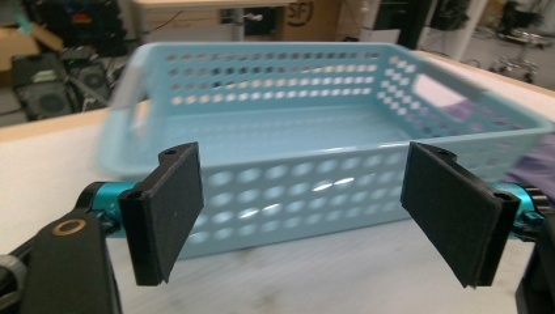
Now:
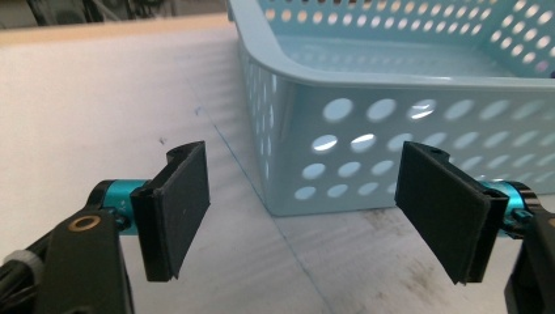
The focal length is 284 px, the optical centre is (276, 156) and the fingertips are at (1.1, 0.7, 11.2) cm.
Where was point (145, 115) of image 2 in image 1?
[75, 193]
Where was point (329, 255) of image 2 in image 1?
[197, 288]
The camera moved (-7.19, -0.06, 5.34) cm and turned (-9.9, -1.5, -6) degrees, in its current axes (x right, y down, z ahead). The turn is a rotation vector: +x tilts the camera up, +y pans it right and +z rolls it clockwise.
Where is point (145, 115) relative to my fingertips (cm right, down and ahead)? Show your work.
Match in image 1: (75, 193)
Lens distortion: small
With the camera's turn undone = (75, 193) rotated by (9.9, 1.5, 6) degrees = (86, 123)
Disparity in x = 86 - 145 = -59 px
Pixels from centre = 86 - 276 = -190 px
Depth = (focal length × move right - pixels from centre × move ahead) / disparity = (284 × (-7.19) - (-190) × 5.34) / (-59) = (-2041.96 - (-1014.6)) / (-59) = -1027.36 / (-59) = 17.4 cm
Right of the camera = (x - centre x) × depth / focal length = (145 - 276) × 17.4 / 284 = -8.0 cm
Down from the camera = (y - centre y) × depth / focal length = (115 - 156) × 17.4 / 284 = -2.5 cm
Offset = (right, down, depth) - fingertips = (-8.0, -2.5, 17.4) - (1.1, 0.7, 11.2) = (-9.1, -3.2, 6.2) cm
Between the fingers? no
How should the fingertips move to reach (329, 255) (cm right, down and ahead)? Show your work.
Match in image 1: (197, 288)
Lens distortion: small
With the camera's turn undone = (197, 288) rotated by (9.9, 1.5, 6) degrees = (199, 224)
Disparity in x = 199 - 329 = -130 px
Pixels from centre = 199 - 276 = -77 px
Depth = (focal length × move right - pixels from centre × move ahead) / disparity = (284 × (-7.19) - (-77) × 5.34) / (-130) = (-2041.96 - (-411.18)) / (-130) = -1630.78 / (-130) = 12.5 cm
Right of the camera = (x - centre x) × depth / focal length = (329 - 276) × 12.5 / 284 = 2.3 cm
Down from the camera = (y - centre y) × depth / focal length = (255 - 156) × 12.5 / 284 = 4.4 cm
Offset = (right, down, depth) - fingertips = (2.3, 4.4, 12.5) - (1.1, 0.7, 11.2) = (1.2, 3.7, 1.3) cm
Between the fingers? no
